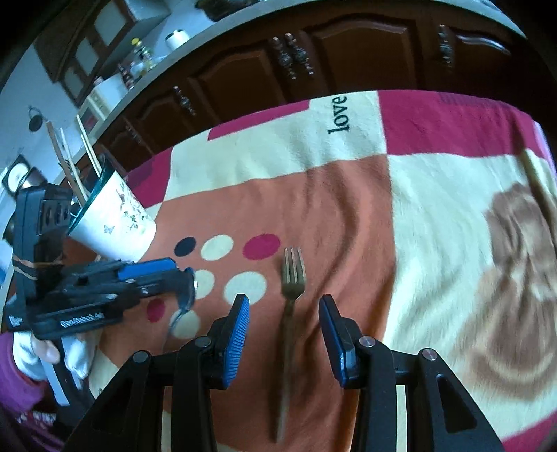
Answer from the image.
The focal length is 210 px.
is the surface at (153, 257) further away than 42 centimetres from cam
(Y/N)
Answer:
N.
